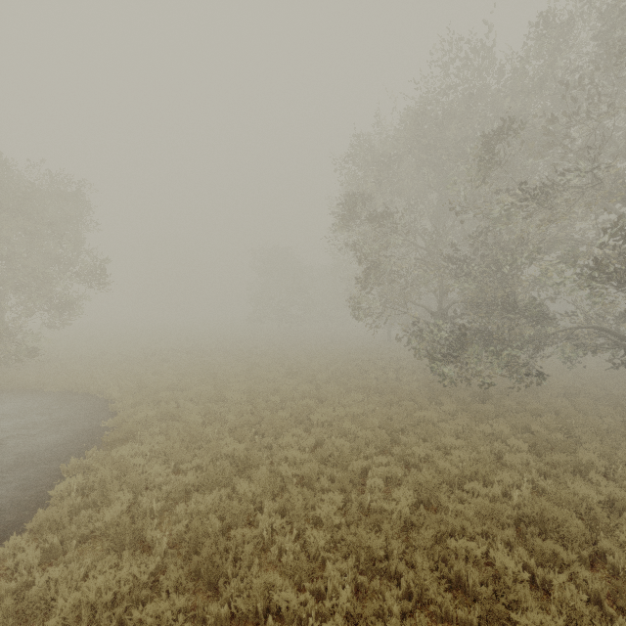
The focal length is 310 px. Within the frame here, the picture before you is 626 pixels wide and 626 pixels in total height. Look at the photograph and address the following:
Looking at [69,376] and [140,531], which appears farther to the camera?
[69,376]

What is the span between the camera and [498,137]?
1019 centimetres

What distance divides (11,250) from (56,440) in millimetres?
11929

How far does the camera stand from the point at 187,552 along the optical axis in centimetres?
565

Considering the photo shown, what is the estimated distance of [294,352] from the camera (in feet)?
88.9

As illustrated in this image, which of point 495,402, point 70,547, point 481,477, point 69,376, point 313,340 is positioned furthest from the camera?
point 313,340

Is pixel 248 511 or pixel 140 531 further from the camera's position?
pixel 248 511

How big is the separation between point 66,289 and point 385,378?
19.9 metres

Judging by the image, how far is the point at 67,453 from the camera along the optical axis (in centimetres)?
909

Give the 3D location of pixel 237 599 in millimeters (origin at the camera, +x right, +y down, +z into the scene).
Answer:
(-1086, 4099, 4484)

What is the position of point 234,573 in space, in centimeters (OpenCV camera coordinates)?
(-126, 418, 502)

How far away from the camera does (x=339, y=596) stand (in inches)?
177

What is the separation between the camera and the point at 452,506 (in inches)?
256

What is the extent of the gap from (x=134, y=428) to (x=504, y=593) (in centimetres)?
994

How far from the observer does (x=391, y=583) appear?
16.6 ft

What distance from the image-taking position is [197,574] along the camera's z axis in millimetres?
5113

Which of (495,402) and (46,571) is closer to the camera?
(46,571)

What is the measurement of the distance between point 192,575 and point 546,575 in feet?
18.9

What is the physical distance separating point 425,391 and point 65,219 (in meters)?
22.3

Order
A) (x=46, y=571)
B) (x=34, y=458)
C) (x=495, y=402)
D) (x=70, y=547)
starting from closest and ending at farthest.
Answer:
(x=46, y=571), (x=70, y=547), (x=34, y=458), (x=495, y=402)

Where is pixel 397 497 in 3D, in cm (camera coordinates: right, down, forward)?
(187, 407, 691)

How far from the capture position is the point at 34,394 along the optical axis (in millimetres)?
14336

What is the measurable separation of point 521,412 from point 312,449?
938 cm
